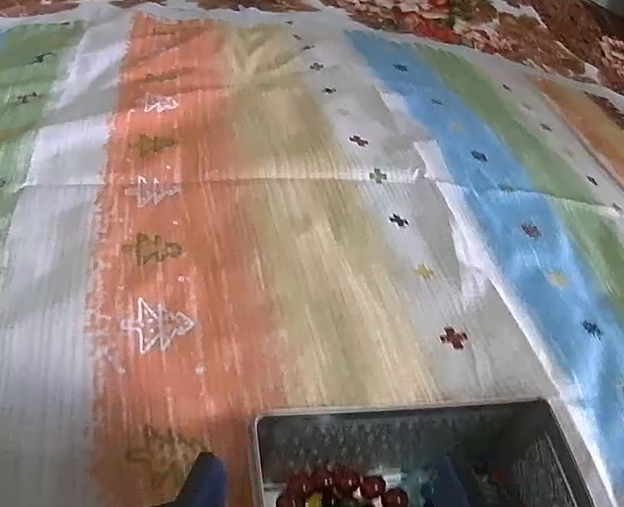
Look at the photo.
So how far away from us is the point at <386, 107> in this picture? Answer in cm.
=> 56.4 centimetres.
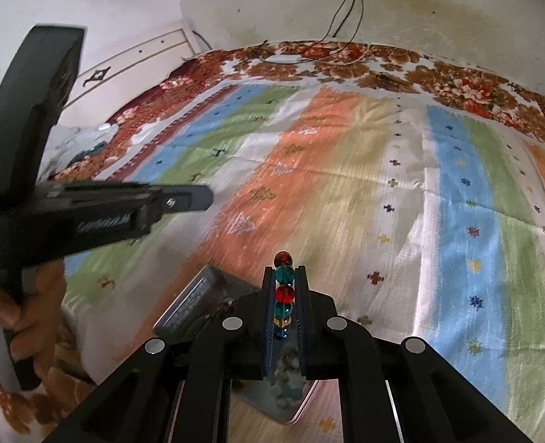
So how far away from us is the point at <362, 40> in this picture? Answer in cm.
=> 80.3 centimetres.
